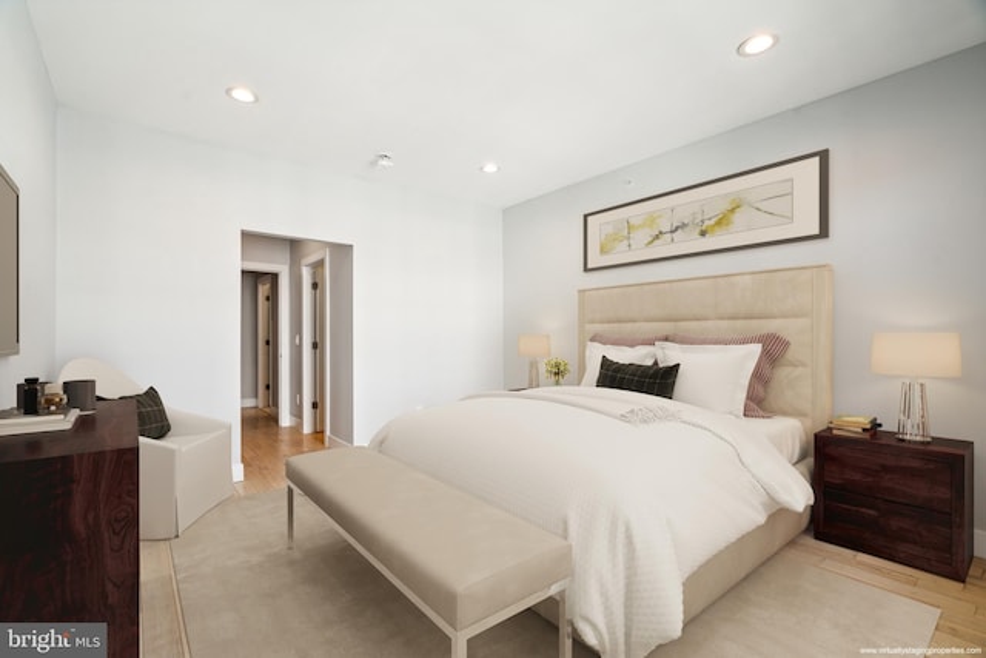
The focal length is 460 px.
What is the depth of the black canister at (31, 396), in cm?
152.1
